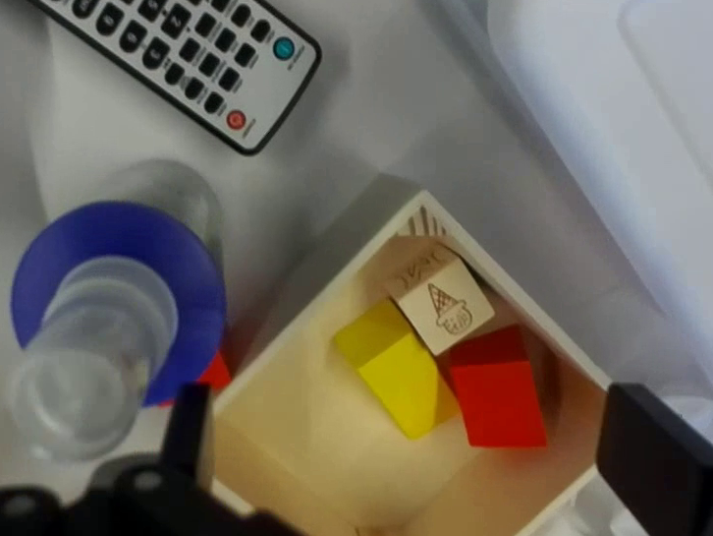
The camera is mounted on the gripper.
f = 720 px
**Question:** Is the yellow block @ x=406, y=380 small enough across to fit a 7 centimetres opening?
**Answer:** yes

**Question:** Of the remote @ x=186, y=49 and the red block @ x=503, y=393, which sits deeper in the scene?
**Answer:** the red block

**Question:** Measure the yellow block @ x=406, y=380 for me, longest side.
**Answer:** 5.7 centimetres

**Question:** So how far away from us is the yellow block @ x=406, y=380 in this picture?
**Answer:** 30.0 centimetres

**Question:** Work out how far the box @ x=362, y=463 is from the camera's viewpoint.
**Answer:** 33.5 centimetres

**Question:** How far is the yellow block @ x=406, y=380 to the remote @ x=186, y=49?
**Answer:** 15.4 centimetres

